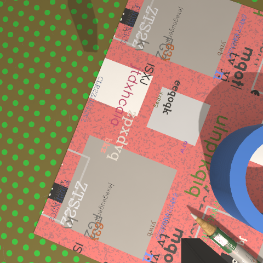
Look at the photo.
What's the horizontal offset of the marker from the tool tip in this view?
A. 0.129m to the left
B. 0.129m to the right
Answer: B
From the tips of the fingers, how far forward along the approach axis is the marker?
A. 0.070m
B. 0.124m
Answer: B
